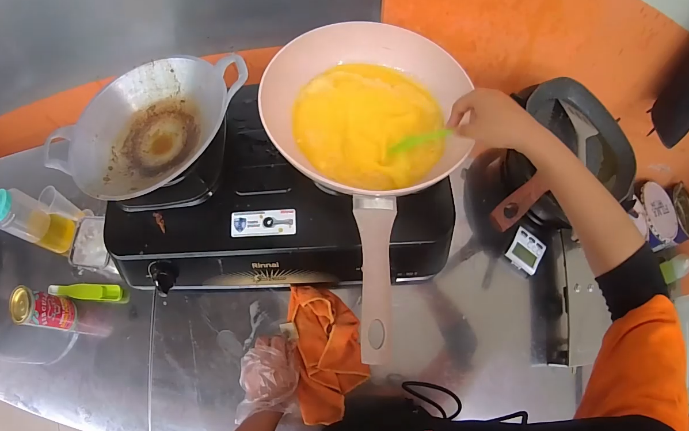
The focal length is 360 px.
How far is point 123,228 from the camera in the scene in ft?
1.692

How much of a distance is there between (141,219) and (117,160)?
118 mm

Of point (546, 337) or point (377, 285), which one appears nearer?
point (377, 285)

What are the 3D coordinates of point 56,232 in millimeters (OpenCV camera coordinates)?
(-633, 23, 599)

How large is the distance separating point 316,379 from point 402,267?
229 millimetres

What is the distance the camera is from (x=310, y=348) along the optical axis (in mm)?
543

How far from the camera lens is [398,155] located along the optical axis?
1.643 feet

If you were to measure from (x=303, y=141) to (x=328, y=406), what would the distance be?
0.419m

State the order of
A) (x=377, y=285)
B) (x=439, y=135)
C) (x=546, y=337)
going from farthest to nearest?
(x=546, y=337), (x=439, y=135), (x=377, y=285)

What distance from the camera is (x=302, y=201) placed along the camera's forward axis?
0.536 metres

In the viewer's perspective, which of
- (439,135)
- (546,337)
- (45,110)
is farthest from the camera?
(45,110)

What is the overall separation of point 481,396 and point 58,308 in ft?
2.640

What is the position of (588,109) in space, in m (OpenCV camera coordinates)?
(0.526, -0.233, 0.602)

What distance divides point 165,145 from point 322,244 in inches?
12.49

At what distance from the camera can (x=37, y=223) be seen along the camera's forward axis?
517 mm

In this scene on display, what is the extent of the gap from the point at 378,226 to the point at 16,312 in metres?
0.659

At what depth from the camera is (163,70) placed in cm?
53.5

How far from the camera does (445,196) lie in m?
0.552

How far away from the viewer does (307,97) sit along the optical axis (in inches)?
21.33

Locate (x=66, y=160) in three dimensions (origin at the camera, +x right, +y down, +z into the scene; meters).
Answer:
(-0.438, -0.102, 0.438)

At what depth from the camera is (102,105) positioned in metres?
0.502

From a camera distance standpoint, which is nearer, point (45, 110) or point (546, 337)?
point (546, 337)

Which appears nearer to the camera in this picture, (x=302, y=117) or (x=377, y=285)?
(x=377, y=285)
